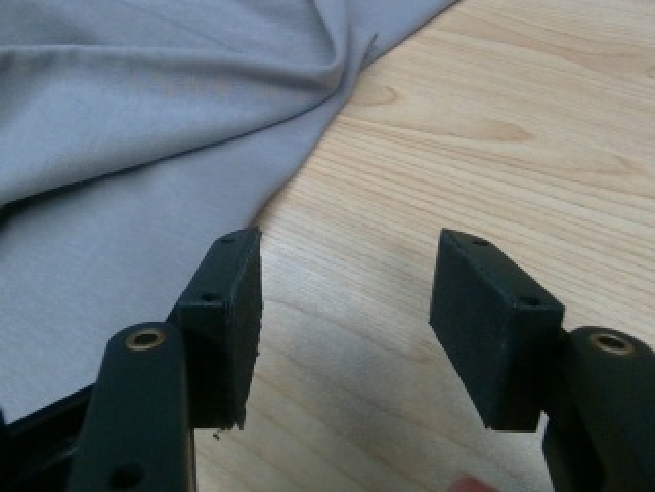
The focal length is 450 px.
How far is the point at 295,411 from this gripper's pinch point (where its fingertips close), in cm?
3.7

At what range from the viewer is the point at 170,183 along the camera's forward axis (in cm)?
15.3

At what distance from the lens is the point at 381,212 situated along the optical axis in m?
0.146

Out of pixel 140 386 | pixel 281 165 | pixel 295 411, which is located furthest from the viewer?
pixel 281 165

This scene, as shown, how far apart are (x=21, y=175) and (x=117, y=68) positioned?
0.192 ft

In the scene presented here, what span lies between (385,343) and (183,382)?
7.4cm

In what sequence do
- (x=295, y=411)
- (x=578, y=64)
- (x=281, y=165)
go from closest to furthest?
(x=295, y=411)
(x=281, y=165)
(x=578, y=64)

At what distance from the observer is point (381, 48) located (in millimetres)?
194

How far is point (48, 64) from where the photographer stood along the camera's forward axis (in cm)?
17.5

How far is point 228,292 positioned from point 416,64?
15.2 centimetres

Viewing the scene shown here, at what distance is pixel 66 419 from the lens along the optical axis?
0.200 ft

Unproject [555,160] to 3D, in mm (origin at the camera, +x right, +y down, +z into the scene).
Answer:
(79, -29, 157)

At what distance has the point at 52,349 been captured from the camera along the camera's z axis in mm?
121

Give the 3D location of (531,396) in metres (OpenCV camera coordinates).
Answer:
(0.032, 0.024, 0.072)

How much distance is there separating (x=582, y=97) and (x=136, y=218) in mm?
171

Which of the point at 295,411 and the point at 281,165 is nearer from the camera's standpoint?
the point at 295,411

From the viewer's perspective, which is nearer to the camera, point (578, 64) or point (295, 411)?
point (295, 411)

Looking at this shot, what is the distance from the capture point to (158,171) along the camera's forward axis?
6.16 inches

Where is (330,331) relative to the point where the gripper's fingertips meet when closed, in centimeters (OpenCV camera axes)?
(-0.2, 1.7, 1.2)

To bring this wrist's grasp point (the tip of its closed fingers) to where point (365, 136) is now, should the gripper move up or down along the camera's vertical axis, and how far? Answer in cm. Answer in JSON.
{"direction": "up", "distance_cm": 4.7}

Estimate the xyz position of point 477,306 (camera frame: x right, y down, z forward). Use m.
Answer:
(0.025, 0.010, 0.077)

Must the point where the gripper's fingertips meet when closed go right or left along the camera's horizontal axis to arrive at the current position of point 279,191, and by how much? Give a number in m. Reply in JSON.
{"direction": "left", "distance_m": 0.019}

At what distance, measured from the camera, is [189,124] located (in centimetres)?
16.3

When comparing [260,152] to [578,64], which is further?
[578,64]

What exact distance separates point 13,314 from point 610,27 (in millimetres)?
255

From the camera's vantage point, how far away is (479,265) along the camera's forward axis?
78 millimetres

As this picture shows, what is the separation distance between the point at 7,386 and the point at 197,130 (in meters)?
0.101
